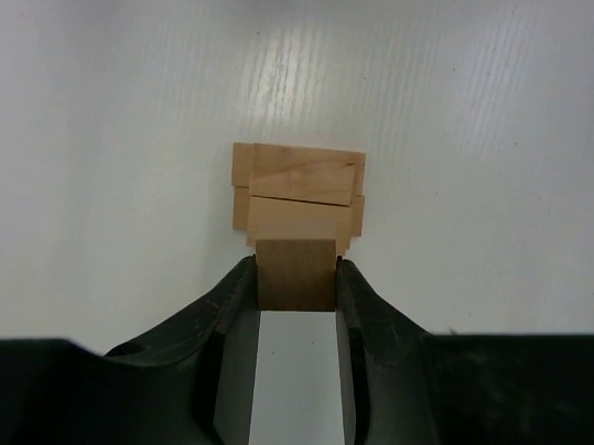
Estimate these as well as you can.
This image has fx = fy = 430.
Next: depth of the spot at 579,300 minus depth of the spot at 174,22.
4.1 cm
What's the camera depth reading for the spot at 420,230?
26.6 cm
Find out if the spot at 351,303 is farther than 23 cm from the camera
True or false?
false
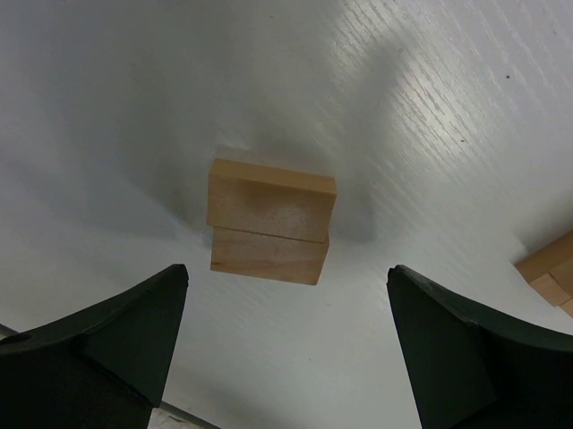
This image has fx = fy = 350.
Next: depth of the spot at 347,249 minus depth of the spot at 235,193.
3.1 cm
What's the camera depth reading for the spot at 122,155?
14.2 cm
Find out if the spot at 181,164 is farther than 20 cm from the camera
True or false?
false
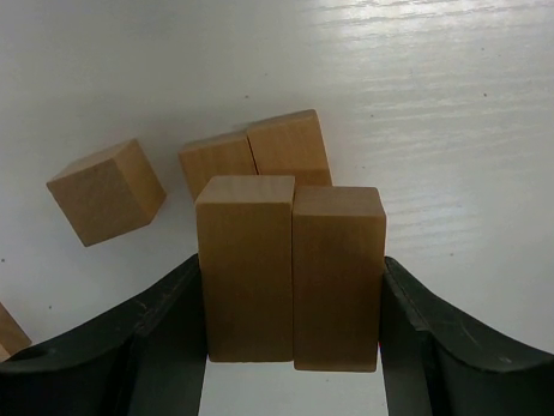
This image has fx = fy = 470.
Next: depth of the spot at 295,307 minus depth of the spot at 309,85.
-3.3 cm
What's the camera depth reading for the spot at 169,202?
18.2 cm
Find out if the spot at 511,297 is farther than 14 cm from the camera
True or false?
true
